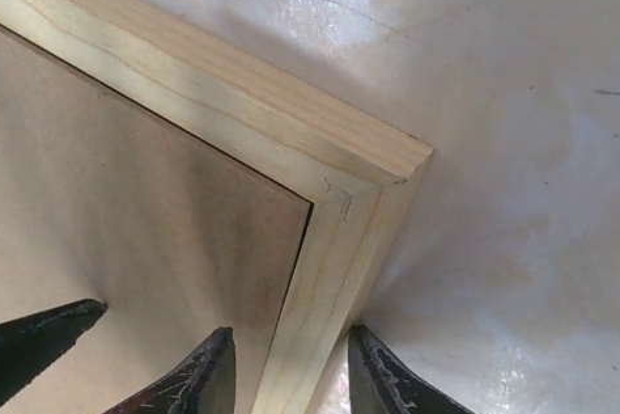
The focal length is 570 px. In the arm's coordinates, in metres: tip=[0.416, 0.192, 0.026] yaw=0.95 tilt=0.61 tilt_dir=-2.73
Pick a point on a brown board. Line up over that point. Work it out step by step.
Brown board: at (4, 197)
Where the gripper would land: (292, 337)
Error right in the image ≈ -0.120 m
Error up in the image ≈ 0.010 m
Image right, in the arm's axes = (cos(yaw), sin(yaw)) = (cos(0.95), sin(0.95)) = (0.582, 0.813)
Image up, in the arm's axes = (-sin(yaw), cos(yaw)) = (-0.813, 0.582)
Move = error right × image right + error up × image up = -0.120 × (0.582, 0.813) + 0.010 × (-0.813, 0.582) = (-0.078, -0.092) m
Goal = tip + move = (0.416, 0.192) + (-0.078, -0.092) = (0.338, 0.100) m
Distance to move = √((-0.078)² + (-0.092)²) = 0.121 m
Lined up before moving (within 0.02 m)? 0.121 ≥ 0.02, so no
